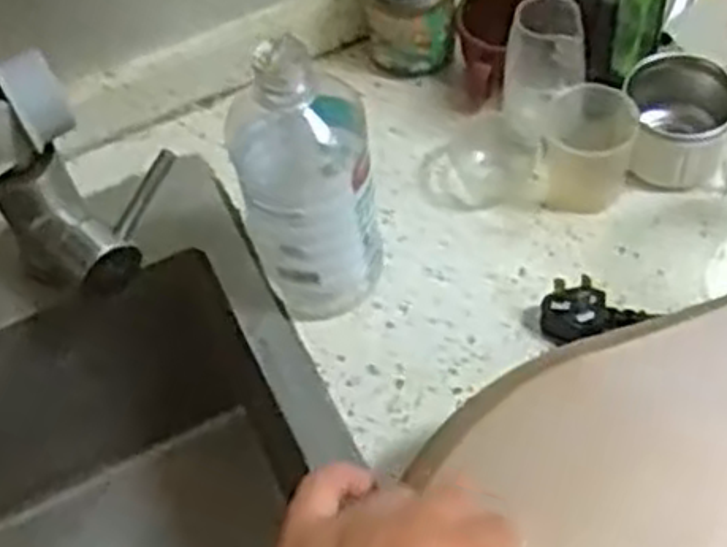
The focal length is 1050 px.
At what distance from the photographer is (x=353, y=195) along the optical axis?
0.544 metres

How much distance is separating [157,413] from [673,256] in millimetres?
373

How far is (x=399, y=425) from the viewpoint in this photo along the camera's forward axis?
0.571 metres

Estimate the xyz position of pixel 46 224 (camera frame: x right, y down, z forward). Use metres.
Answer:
(-0.178, -0.028, 0.593)

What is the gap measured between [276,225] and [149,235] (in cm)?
11.6

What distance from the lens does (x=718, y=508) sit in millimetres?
415

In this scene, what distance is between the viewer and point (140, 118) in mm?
708

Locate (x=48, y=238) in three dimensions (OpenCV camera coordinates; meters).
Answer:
(-0.178, -0.020, 0.598)

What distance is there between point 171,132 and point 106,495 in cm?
26.0

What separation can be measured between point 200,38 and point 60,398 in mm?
252

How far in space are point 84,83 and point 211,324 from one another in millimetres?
178

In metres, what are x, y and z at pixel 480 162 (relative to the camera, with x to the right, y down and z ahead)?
(0.075, -0.071, 0.663)

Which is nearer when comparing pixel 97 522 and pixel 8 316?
pixel 8 316

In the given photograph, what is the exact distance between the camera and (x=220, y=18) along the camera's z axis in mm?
692

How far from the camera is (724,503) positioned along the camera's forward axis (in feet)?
1.362

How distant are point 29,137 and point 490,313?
0.888ft

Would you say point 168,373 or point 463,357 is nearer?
point 463,357

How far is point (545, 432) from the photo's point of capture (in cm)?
43.7

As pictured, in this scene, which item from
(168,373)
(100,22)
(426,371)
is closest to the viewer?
(426,371)

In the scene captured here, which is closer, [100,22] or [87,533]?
[100,22]

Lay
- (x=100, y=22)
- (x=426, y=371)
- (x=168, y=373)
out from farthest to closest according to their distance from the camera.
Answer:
(x=168, y=373) → (x=100, y=22) → (x=426, y=371)

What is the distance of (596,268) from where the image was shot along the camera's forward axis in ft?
2.031

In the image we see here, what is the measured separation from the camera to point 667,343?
45.9cm
